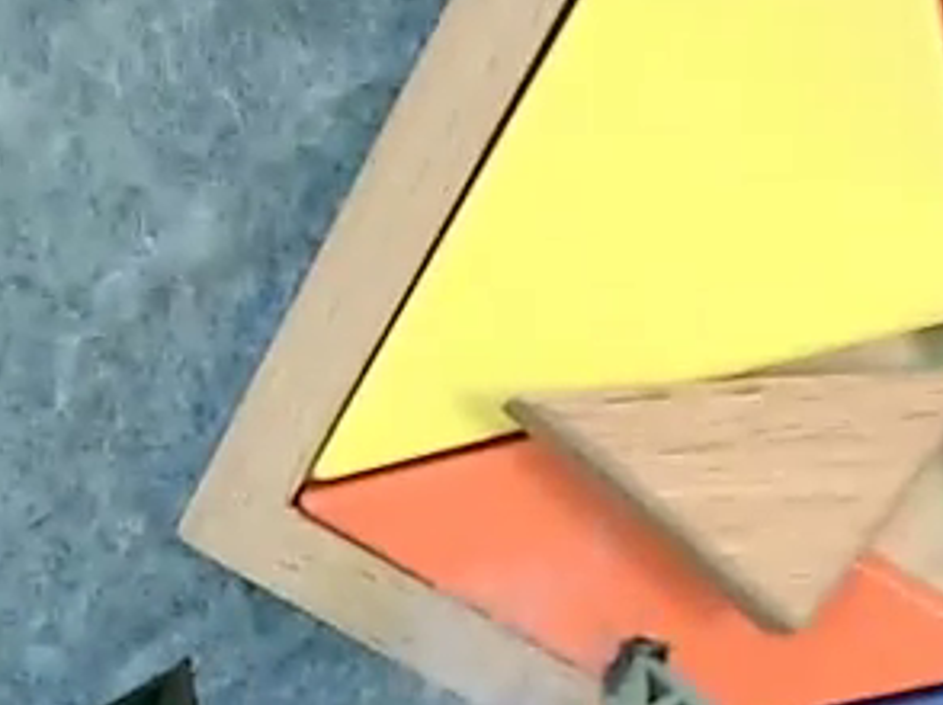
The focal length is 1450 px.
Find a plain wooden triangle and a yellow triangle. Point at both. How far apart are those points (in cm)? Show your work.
Plain wooden triangle: at (774, 475), depth ≈ 14.7 cm
Yellow triangle: at (723, 187), depth ≈ 14.0 cm
Offset in the image plane ≈ 2.9 cm
Depth offset = 14.7 - 14.0 = 0.7 cm
Distance = √(offset in the image plane² + depth offset²) = √(2.9² + 0.7²) = 3.0 cm
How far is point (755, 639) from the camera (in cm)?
15.6
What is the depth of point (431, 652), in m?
0.161
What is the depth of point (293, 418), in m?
0.155
